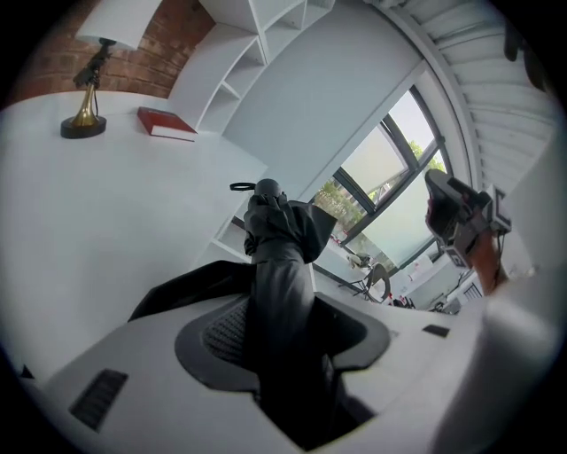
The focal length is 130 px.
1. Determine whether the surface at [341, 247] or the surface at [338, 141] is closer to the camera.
The surface at [338, 141], it seems.
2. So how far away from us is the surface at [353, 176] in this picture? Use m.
It's roughly 1.53 m from the lens.
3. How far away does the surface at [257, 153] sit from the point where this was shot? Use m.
Somewhere near 1.02 m.
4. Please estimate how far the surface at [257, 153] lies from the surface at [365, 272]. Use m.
approx 2.14 m
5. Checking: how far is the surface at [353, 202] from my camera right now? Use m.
The camera is 1.62 m from the surface at [353, 202].
